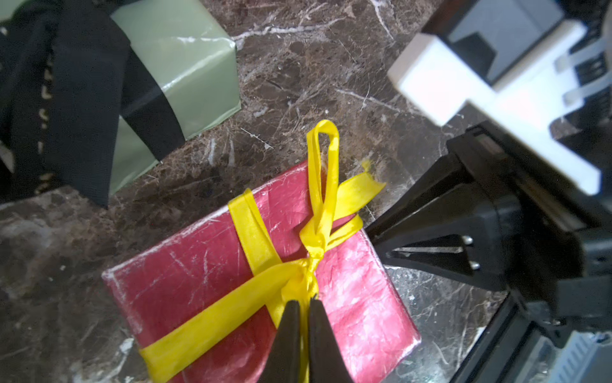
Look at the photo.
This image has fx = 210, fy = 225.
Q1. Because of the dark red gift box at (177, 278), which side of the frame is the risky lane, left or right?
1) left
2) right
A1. 1

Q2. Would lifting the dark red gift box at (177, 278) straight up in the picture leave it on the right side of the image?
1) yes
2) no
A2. 2

